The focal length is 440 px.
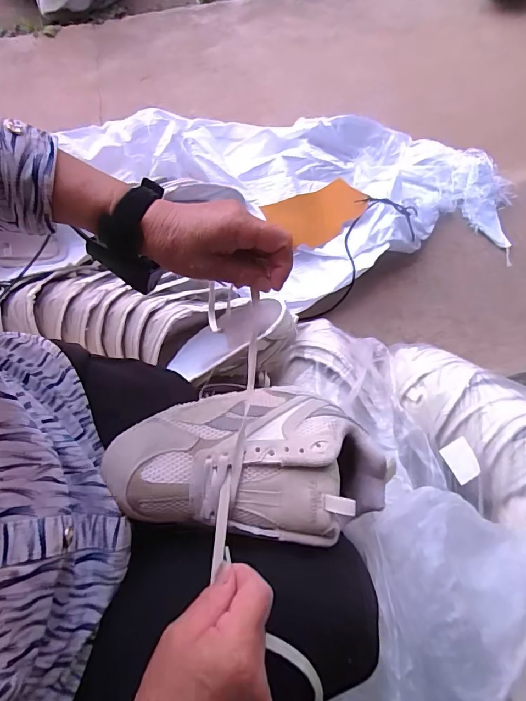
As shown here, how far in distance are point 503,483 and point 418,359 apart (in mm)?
202

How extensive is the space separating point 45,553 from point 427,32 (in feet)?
4.648

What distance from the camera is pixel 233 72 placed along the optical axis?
102.8 cm

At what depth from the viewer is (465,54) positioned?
3.530 ft

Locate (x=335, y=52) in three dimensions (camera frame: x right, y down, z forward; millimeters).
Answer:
(189, -792, 1089)

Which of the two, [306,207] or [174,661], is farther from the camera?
[306,207]

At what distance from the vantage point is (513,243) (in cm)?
95.4

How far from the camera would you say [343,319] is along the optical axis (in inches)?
34.18

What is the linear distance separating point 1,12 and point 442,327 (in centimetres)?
144.1

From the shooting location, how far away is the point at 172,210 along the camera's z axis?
1.081 feet

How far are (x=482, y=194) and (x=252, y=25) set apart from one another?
75.2cm

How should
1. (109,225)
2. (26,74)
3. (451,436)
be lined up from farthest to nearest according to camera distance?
1. (26,74)
2. (451,436)
3. (109,225)

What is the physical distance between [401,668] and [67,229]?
700mm

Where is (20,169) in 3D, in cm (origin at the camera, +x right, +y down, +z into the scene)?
(-18.1, -13.5, 29.2)

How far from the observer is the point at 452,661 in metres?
0.432

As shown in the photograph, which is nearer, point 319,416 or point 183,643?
point 183,643

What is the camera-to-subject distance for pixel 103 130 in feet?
2.824

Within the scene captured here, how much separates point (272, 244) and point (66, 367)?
231 mm

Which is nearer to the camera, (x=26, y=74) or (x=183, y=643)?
(x=183, y=643)

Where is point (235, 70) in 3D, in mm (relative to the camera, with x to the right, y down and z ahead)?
(-72, -722, 1035)

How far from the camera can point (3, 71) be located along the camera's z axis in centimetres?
100.9

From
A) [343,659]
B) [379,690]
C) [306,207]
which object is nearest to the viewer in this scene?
[343,659]

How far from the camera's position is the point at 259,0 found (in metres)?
1.131
